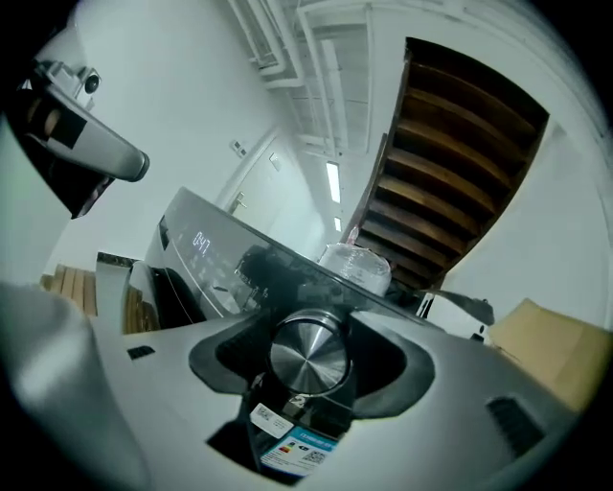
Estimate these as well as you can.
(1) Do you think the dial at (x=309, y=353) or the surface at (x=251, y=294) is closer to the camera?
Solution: The dial at (x=309, y=353) is closer to the camera.
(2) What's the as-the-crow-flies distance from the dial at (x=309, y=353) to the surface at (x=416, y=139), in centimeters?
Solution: The distance is about 149.8 cm.
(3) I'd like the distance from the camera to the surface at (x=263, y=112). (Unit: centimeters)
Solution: 127.7 cm, roughly.
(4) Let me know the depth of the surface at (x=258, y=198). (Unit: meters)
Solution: It's roughly 1.883 m from the lens.
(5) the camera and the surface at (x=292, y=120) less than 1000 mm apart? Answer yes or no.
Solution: no
